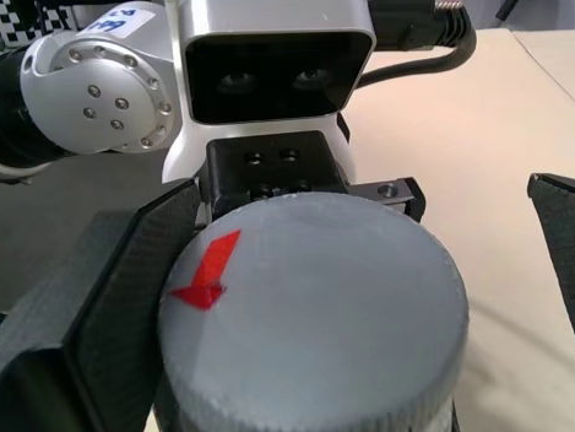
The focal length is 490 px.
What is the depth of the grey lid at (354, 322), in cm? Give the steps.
Real size ≈ 4.6 cm
Edge pixels: (159, 322), (467, 322)
Size in the image = 467 - 159 = 308 px
Depth = focal length * real size / size in the image = 490 * 4.6 / 308 = 7.3 cm
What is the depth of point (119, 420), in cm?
6.1
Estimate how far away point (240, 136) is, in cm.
14.1
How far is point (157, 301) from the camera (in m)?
0.08
